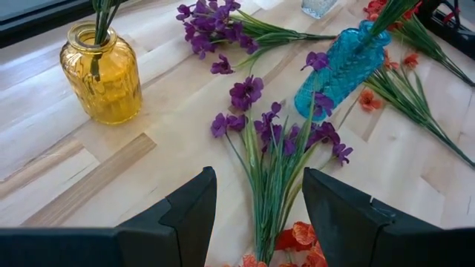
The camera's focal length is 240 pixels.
Would denying that the purple sprig near <271, 141> is to the right of the yellow vase near <102, 73> be a mistake?
=> yes
An arrow in the image starts at the yellow vase near <102, 73> and ends at the purple sprig near <271, 141>. Ignoring vertical movement, which way does it point, right or left?
=> right
